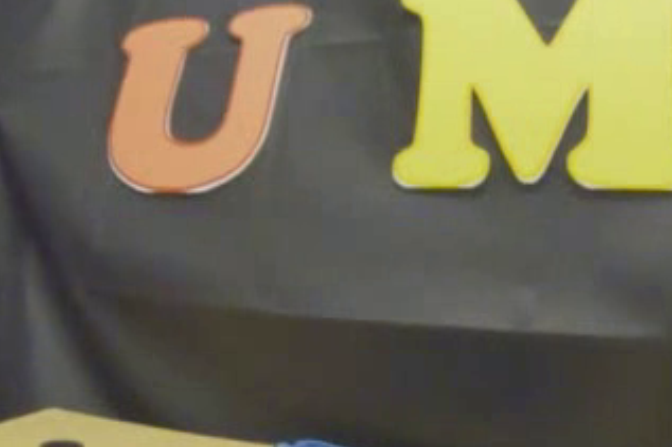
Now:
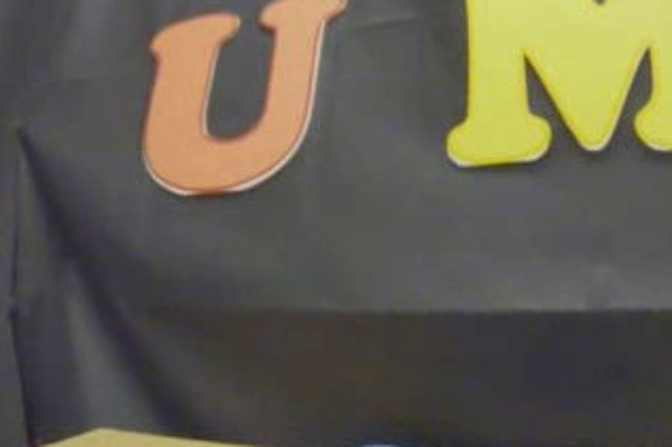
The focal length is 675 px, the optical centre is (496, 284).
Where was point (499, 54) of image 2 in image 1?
[448, 84]
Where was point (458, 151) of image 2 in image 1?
[403, 173]
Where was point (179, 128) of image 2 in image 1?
[143, 127]
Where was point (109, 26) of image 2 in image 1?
[84, 19]
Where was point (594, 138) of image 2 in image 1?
[529, 172]
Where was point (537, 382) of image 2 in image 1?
[458, 392]
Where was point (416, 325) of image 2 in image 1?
[351, 332]
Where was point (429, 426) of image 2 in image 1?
[357, 426]
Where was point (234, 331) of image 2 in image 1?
[182, 326]
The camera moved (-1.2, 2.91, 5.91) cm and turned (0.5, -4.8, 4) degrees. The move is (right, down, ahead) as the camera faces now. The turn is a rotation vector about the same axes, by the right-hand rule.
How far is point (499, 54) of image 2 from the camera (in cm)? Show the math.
Match in image 1: (448, 84)
Lens distortion: too large to triangulate
Estimated depth ≈ 68.3 cm
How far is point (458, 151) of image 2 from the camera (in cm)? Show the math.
Match in image 1: (403, 173)
Lens distortion: too large to triangulate
Estimated depth ≈ 69.2 cm
